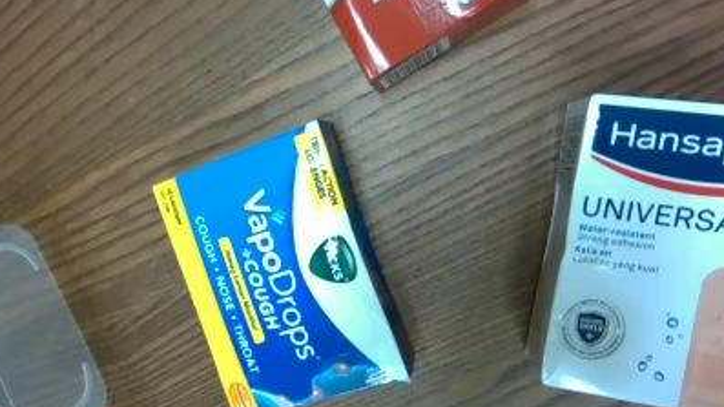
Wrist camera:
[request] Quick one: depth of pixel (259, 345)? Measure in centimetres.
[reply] 25.0 centimetres
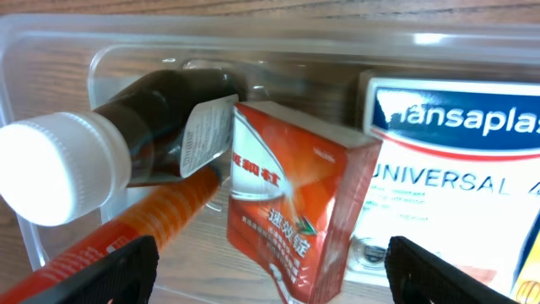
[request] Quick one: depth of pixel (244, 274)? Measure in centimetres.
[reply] 21.5 centimetres
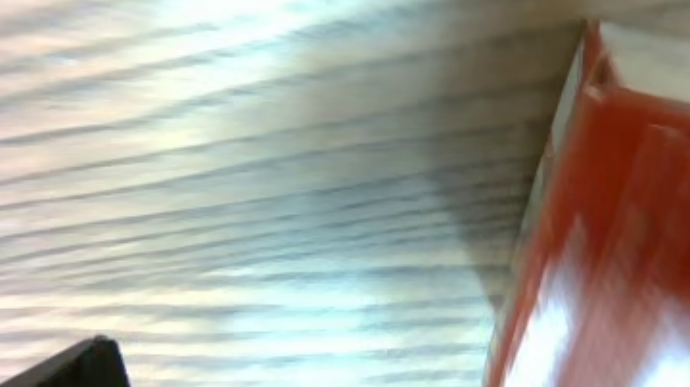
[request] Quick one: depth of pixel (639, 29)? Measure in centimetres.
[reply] 13.5 centimetres
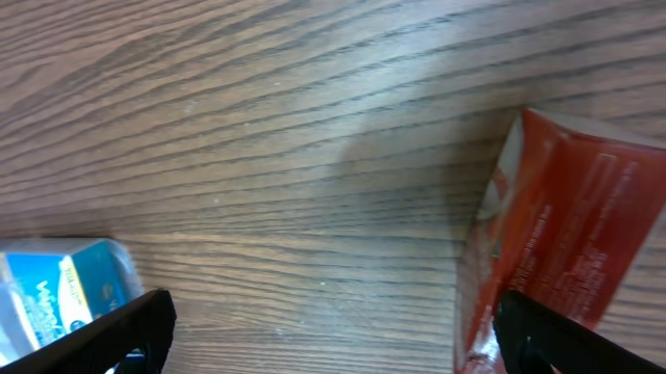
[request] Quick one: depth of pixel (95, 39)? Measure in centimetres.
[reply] 19.6 centimetres
